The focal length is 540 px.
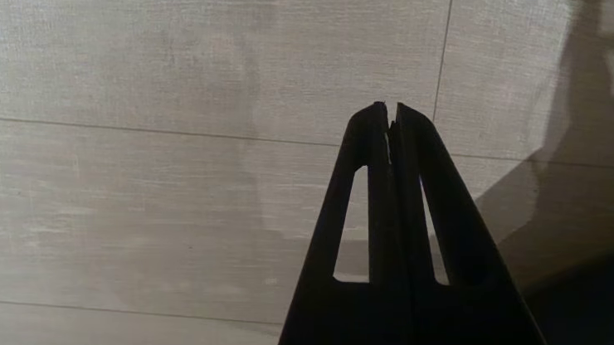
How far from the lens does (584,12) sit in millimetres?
397

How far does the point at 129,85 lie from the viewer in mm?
454

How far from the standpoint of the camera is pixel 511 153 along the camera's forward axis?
0.453 metres

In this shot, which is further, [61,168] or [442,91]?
[61,168]

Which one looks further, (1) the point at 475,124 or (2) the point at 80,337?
(2) the point at 80,337

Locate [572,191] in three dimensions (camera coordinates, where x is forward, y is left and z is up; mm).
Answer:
(464, -235, -17)

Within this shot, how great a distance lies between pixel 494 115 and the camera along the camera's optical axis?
17.29 inches

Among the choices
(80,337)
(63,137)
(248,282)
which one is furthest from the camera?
(80,337)

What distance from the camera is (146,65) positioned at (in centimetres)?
44.6

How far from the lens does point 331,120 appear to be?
1.483 ft

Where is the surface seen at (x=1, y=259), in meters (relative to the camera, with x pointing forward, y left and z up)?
(0.547, 0.297, -0.084)

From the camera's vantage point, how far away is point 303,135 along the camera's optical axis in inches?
18.12

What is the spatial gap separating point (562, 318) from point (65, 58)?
1.577 feet

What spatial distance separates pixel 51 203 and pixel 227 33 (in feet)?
0.778

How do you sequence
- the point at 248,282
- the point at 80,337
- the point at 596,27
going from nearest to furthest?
the point at 596,27
the point at 248,282
the point at 80,337

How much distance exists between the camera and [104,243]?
527 mm

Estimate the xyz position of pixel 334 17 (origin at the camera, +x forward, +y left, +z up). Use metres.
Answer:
(0.415, -0.022, 0.121)

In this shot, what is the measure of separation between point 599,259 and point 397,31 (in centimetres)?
29.0

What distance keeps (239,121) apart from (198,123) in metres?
0.035

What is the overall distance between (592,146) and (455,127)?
0.392 feet

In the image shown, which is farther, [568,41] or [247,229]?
[247,229]

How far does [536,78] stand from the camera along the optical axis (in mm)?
423

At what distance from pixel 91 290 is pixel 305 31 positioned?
33.8 cm
